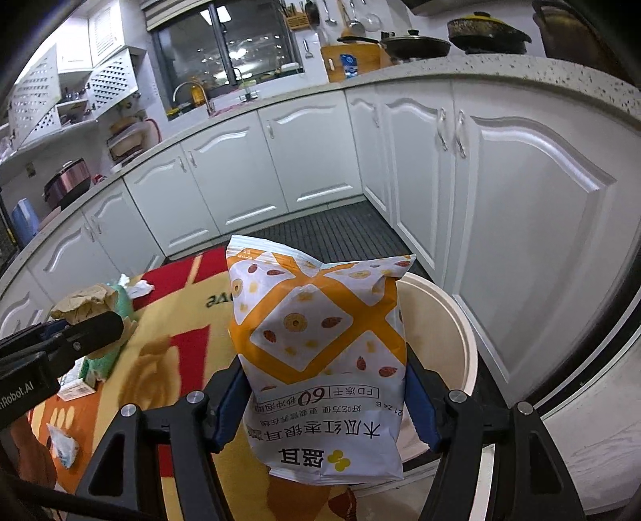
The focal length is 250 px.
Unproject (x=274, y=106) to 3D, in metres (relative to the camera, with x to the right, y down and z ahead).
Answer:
(-0.250, -0.910, 1.008)

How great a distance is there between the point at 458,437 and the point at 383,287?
0.06m

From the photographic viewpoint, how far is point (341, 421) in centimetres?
8.7

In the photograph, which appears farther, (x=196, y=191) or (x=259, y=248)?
(x=196, y=191)

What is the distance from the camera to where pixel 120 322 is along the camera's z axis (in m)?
0.12

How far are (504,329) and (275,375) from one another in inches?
22.64

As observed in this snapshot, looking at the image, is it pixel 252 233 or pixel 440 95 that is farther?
pixel 252 233

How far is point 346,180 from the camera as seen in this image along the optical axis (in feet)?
4.49

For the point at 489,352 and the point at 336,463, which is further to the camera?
the point at 489,352

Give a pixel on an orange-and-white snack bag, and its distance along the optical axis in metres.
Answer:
[321,353], 0.090 metres

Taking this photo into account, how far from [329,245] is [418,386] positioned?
113.8 cm

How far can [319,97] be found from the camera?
101.3 centimetres

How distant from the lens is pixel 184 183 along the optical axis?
46.30 inches

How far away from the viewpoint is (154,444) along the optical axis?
5.6 centimetres

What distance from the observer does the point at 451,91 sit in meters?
0.35

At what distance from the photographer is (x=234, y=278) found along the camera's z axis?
0.329ft

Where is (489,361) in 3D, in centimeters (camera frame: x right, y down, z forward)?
(43.9, 20.3, 52.3)

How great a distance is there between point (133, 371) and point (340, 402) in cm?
26.4
